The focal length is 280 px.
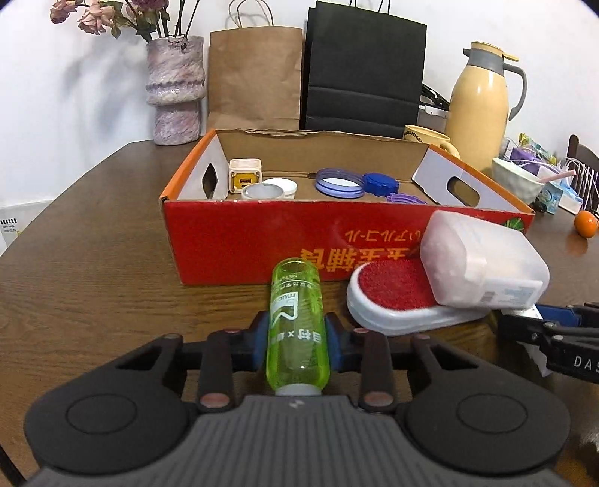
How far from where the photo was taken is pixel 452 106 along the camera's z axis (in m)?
0.478

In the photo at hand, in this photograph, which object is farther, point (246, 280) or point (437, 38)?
point (437, 38)

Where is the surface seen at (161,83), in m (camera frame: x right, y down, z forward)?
(-0.270, -0.330, 0.435)

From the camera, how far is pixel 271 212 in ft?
0.547

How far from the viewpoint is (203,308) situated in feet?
0.603

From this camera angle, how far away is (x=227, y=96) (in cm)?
53.2

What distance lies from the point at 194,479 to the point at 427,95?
71.2 cm

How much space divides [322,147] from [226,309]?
0.274 m

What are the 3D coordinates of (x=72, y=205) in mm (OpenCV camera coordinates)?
(-320, -63, 298)

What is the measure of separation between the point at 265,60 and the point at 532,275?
0.592 metres

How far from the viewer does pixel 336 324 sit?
12.0 cm

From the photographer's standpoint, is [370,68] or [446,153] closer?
[446,153]

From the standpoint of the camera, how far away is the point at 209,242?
17.5cm

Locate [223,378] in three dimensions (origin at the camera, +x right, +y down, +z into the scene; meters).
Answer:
(-0.020, 0.035, 0.068)

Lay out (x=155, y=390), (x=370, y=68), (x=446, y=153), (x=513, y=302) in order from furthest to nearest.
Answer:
1. (x=370, y=68)
2. (x=446, y=153)
3. (x=513, y=302)
4. (x=155, y=390)

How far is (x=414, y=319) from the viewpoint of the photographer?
16.0 cm

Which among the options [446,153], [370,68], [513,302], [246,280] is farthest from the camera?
[370,68]

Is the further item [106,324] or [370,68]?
[370,68]

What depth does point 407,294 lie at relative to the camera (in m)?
0.170

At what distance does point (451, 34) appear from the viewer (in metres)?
0.501

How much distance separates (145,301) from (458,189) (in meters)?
0.374

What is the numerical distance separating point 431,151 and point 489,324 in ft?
0.966
